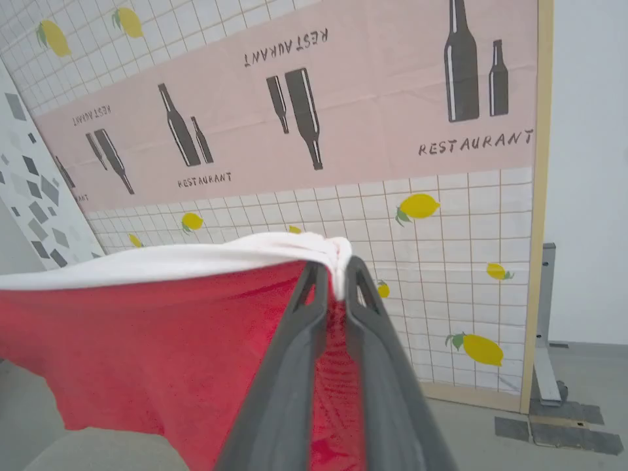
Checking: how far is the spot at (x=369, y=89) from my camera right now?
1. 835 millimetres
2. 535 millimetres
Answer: 2.
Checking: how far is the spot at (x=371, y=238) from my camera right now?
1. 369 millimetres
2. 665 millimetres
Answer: 2.
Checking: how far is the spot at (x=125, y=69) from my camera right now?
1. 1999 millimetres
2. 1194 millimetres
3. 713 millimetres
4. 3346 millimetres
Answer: 3.
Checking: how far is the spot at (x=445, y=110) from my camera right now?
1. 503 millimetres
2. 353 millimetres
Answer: 1.
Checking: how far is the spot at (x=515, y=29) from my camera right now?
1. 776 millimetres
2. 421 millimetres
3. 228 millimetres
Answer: 2.
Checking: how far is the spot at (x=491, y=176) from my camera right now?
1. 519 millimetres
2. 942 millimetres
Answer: 1.
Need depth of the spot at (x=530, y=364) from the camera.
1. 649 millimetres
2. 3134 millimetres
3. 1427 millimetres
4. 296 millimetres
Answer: 1.
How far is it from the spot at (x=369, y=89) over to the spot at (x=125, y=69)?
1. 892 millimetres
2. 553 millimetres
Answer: 2.
